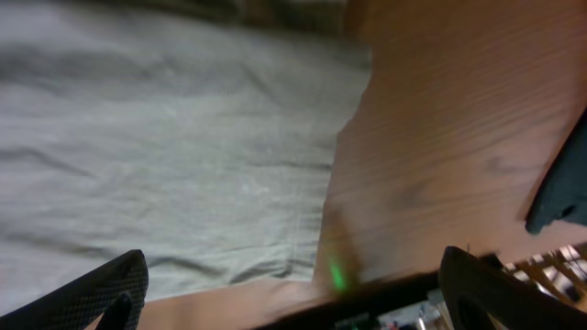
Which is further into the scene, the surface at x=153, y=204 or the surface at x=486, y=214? The surface at x=486, y=214 is the farther one.
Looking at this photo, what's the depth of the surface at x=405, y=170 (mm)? Roughly 230 millimeters from the viewpoint.
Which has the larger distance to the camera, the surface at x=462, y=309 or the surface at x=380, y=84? Probably the surface at x=380, y=84.
